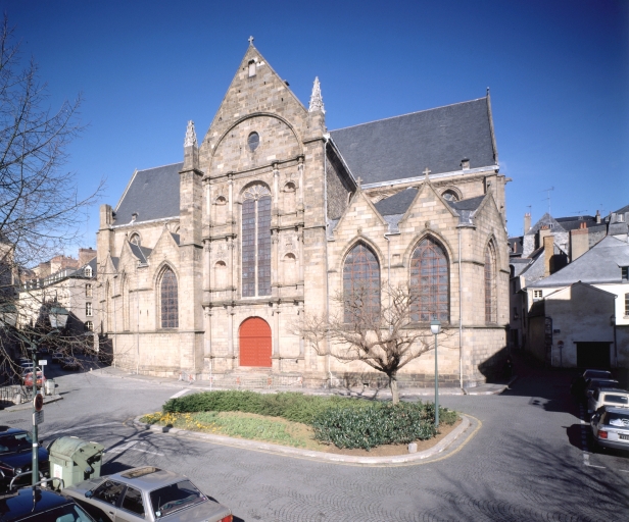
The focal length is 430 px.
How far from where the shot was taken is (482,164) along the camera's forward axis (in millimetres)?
29797

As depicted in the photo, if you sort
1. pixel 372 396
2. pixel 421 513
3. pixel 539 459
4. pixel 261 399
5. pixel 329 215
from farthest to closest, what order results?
1. pixel 329 215
2. pixel 372 396
3. pixel 261 399
4. pixel 539 459
5. pixel 421 513

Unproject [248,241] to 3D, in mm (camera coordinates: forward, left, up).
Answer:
(27750, 4230, 1279)

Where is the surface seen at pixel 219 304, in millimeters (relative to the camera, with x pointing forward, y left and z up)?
(27609, 6101, -2773)

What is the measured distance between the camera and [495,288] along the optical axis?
82.1 ft

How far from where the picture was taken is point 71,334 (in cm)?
972

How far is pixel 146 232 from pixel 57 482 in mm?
31562

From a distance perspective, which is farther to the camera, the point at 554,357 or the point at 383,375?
the point at 554,357

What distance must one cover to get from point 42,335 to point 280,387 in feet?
55.3

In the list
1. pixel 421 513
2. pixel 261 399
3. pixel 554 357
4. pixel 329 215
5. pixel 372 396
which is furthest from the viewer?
pixel 554 357

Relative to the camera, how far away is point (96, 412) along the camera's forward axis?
62.9 feet

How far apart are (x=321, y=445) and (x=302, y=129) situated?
737 inches

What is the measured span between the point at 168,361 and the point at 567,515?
25.9 m

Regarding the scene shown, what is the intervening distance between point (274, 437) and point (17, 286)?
27.1 feet

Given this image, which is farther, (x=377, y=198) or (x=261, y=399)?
(x=377, y=198)

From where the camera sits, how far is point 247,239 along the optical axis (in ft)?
91.1

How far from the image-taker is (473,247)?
72.0ft

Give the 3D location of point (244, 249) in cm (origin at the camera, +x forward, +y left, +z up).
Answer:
(2783, 451, 76)

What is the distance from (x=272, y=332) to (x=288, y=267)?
403 cm

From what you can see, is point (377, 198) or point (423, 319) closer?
point (423, 319)

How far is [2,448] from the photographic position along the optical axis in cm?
1102

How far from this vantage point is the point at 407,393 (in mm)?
21641

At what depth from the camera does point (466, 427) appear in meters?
14.2
